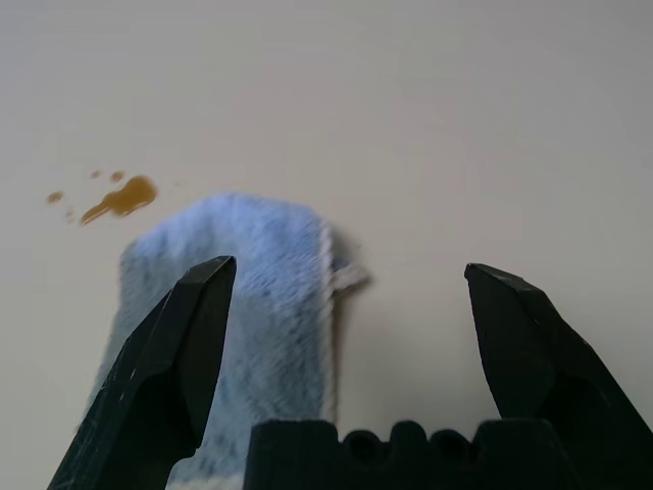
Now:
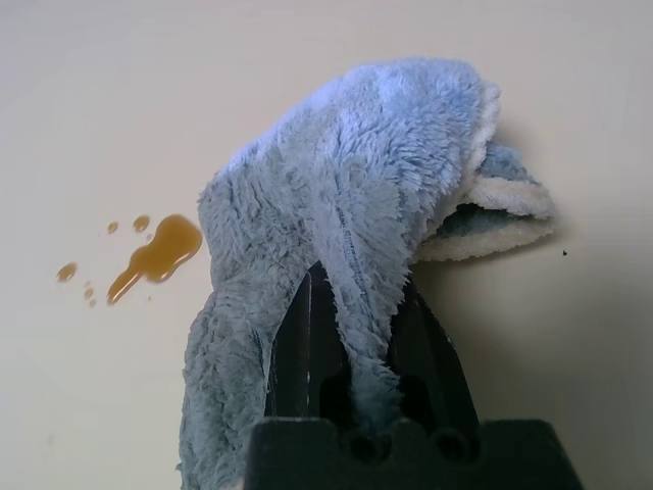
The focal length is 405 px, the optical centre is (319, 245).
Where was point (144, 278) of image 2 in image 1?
[110, 212]
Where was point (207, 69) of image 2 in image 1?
[190, 79]
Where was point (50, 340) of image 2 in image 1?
[34, 239]
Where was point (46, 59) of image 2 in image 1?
[66, 32]
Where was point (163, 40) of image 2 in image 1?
[163, 47]
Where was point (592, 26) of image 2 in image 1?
[433, 121]
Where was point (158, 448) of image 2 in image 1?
[97, 314]
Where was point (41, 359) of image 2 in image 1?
[25, 250]
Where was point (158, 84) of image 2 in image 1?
[152, 80]
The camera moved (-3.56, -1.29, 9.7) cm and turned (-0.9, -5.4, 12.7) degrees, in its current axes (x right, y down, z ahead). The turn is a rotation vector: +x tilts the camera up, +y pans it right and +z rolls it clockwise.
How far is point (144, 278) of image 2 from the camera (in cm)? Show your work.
Match in image 1: (110, 212)
Lens distortion: small
Corrected for the turn = (110, 212) rotated by (0.9, 5.4, -12.7) degrees = (153, 248)
Parallax in y = 248 - 278 = -30 px
Pixels from centre = 248 - 245 = 3 px
Depth = (focal length * move down - pixels from centre * move ahead) / parallax = (405 * (-1.29) - 3 * 9.7) / (-30) = (-522.45 - 29.1) / (-30) = -551.55 / (-30) = 18.4 cm
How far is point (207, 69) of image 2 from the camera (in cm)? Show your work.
Match in image 1: (190, 79)
Lens distortion: small
Corrected for the turn = (190, 79) rotated by (0.9, 5.4, -12.7) degrees = (197, 104)
Parallax in y = 104 - 69 = 35 px
Pixels from centre = 104 - 245 = -141 px
Depth = (focal length * move down - pixels from centre * move ahead) / parallax = (405 * (-1.29) - (-141) * 9.7) / 35 = (-522.45 - (-1367.7)) / 35 = 845.25 / 35 = 24.1 cm
